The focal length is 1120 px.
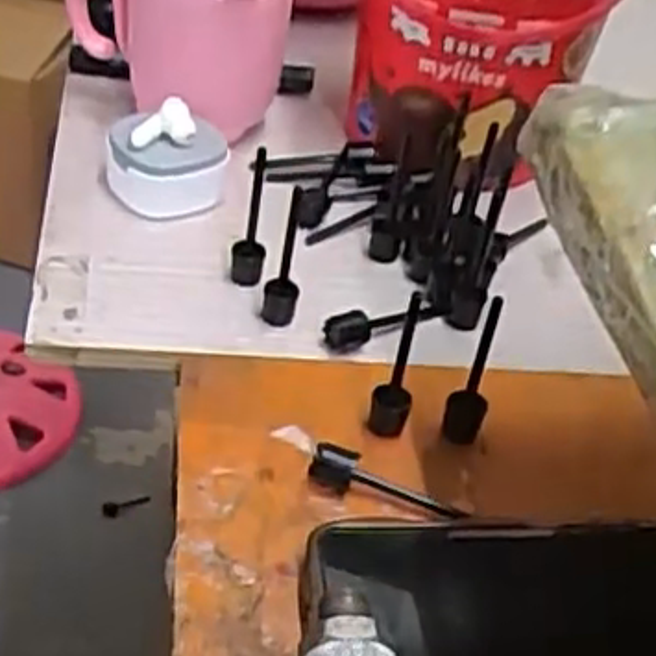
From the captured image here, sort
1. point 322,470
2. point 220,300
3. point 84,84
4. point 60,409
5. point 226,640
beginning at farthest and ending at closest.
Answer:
point 60,409
point 84,84
point 220,300
point 322,470
point 226,640

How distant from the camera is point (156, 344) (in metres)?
0.466

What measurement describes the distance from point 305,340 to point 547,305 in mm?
121

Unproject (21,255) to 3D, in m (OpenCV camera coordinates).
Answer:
(-0.481, -0.113, 1.743)

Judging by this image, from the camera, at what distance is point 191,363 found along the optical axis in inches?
18.16

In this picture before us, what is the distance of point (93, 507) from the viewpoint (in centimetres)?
131.6

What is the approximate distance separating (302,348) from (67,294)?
106 mm

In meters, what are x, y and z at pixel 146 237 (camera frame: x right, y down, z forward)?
(-0.084, -0.041, 0.522)

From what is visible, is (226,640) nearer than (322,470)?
Yes

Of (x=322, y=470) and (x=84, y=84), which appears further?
(x=84, y=84)

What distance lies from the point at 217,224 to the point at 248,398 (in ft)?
0.397

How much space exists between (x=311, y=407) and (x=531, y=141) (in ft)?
0.437

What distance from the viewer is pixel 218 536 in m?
0.383

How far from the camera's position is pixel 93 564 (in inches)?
49.37

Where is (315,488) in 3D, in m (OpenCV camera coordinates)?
(-0.005, 0.058, 0.402)

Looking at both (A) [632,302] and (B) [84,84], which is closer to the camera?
(A) [632,302]

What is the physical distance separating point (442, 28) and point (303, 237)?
0.353ft

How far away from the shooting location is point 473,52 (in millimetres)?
528

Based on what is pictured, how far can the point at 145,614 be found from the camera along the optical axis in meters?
1.207

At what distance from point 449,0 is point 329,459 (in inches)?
8.94

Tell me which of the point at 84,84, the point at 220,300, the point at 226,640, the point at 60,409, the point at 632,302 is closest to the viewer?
the point at 632,302

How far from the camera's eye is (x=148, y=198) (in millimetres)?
527

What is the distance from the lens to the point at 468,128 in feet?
1.823
